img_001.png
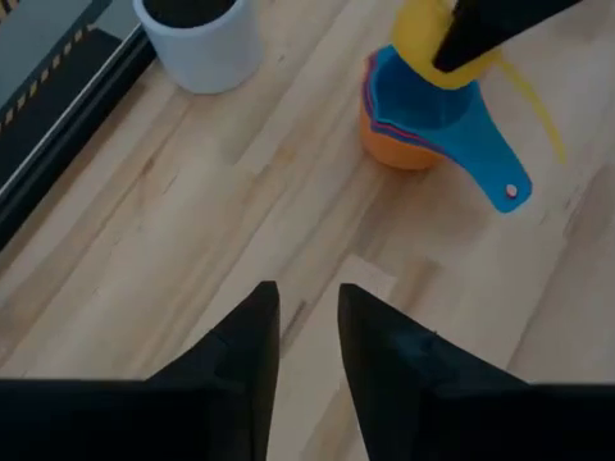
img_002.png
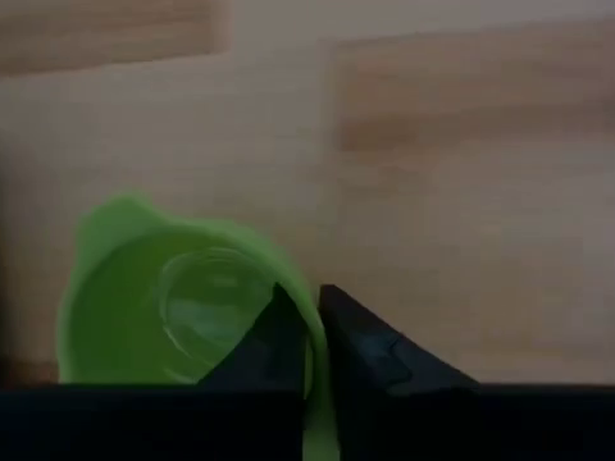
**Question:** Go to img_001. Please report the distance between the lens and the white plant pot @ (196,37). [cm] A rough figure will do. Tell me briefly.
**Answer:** Around 31 centimetres.

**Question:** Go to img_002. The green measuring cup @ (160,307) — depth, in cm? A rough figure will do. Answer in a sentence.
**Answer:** It's 12 centimetres away.

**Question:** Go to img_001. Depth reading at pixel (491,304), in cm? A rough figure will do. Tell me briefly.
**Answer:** Roughly 31 centimetres.

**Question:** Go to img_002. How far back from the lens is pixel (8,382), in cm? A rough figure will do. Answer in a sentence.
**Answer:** I'd estimate 14 centimetres.

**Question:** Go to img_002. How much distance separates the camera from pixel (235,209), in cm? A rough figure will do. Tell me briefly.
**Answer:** Roughly 12 centimetres from the viewpoint.

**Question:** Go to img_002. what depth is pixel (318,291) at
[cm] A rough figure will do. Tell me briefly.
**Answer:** Roughly 11 centimetres from the viewpoint.

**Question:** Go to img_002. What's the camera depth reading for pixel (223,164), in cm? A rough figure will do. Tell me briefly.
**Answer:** 12 centimetres, roughly.

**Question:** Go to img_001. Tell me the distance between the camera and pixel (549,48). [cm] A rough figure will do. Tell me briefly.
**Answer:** About 38 centimetres from the camera.

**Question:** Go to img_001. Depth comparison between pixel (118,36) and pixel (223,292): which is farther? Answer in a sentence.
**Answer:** Pixel (118,36) is further.

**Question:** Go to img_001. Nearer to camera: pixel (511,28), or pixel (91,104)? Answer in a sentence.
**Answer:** The closer one is pixel (511,28).

